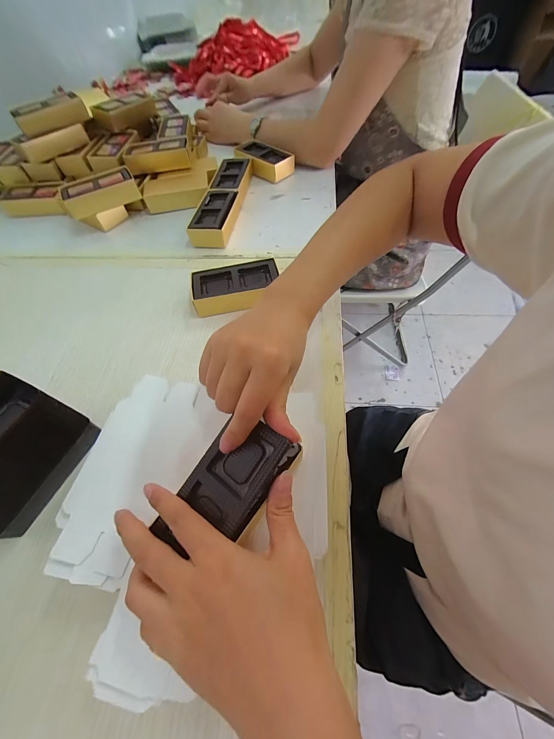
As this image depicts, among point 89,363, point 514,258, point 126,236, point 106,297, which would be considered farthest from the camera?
point 126,236

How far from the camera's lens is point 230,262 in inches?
17.09

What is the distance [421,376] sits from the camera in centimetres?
111.0

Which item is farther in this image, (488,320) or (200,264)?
(488,320)

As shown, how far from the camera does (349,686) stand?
0.189 m

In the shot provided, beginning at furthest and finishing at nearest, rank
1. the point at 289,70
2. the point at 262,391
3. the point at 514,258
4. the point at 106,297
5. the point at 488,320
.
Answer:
the point at 488,320, the point at 289,70, the point at 106,297, the point at 514,258, the point at 262,391

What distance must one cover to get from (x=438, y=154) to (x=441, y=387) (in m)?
0.998

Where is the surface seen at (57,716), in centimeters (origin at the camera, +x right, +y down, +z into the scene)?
(-15.0, 23.8, 19.3)

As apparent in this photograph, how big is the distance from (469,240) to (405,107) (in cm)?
47.6

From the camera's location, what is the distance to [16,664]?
207mm

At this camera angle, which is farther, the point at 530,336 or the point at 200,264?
the point at 200,264

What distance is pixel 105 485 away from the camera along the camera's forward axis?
235 mm

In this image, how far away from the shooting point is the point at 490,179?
21.0 cm

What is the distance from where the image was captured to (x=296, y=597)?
15.2cm

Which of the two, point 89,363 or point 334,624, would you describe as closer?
point 334,624

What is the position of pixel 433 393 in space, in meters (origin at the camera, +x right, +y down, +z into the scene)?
(0.596, 0.090, 1.070)

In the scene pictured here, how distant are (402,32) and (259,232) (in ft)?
1.138

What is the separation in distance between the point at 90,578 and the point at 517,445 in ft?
1.038

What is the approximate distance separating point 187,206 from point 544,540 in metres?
0.626

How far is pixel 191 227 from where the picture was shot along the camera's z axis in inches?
16.65

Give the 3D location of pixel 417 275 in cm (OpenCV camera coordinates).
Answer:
(38.3, -25.5, 76.7)

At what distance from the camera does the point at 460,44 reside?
465 millimetres

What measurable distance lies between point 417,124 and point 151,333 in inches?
24.94
